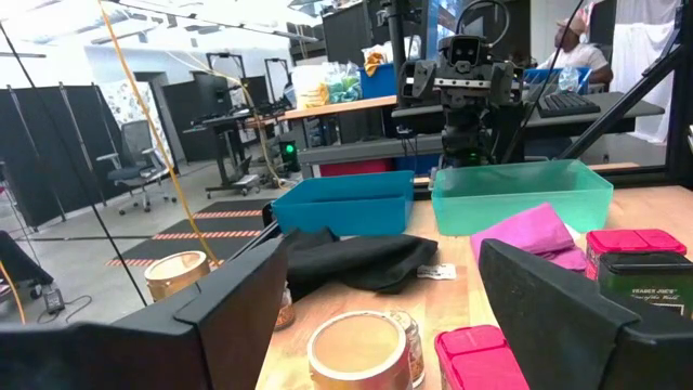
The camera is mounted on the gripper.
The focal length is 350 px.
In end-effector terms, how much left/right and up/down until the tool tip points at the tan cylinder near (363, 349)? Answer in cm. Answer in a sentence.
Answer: Move 0.2 cm left and 9.4 cm down to align with the tan cylinder near (363, 349).
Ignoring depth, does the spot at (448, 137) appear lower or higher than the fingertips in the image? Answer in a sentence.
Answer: In the image, the spot at (448, 137) appears higher than the fingertips.
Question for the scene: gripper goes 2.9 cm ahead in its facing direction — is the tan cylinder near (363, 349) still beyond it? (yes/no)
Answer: yes
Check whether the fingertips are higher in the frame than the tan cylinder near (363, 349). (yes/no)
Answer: Yes.
